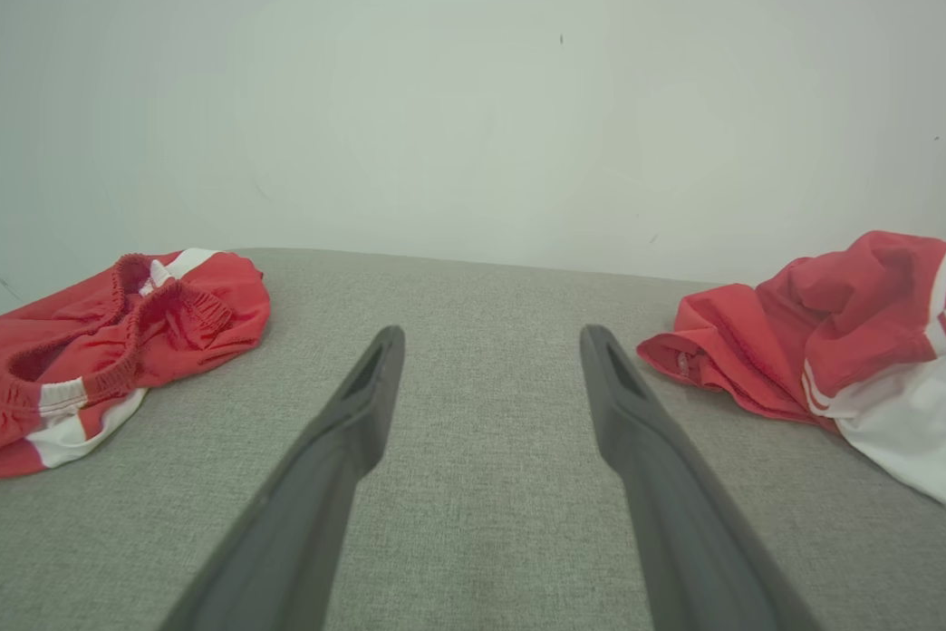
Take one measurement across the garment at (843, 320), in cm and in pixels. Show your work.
Physical size ≈ 13.8 cm
Endpoints: (798, 421), (884, 232)
Apparent size = √((884 - 798)² + (421 - 232)²) = 208 px
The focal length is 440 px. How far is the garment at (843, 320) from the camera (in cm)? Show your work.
Depth = focal length · physical size / apparent size = 440 · 13.8 / 208 = 29.2 cm
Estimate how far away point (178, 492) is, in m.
0.214
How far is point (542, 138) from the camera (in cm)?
60.3
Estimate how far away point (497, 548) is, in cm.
20.4
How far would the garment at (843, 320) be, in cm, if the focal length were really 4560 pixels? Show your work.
Depth = focal length · physical size / apparent size = 4560 · 13.8 / 208 = 302.5 cm
